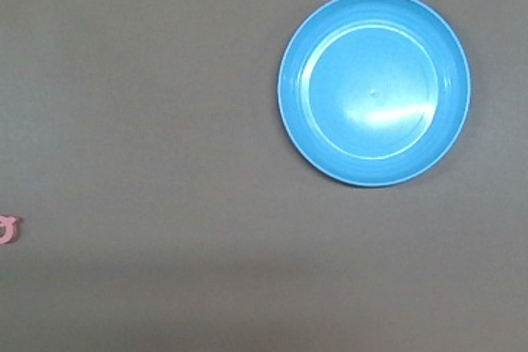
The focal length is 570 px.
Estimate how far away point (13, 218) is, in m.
0.619
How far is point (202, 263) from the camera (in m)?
0.624
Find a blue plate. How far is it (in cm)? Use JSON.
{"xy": [375, 81], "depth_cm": 59.2}
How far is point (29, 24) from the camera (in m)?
0.599
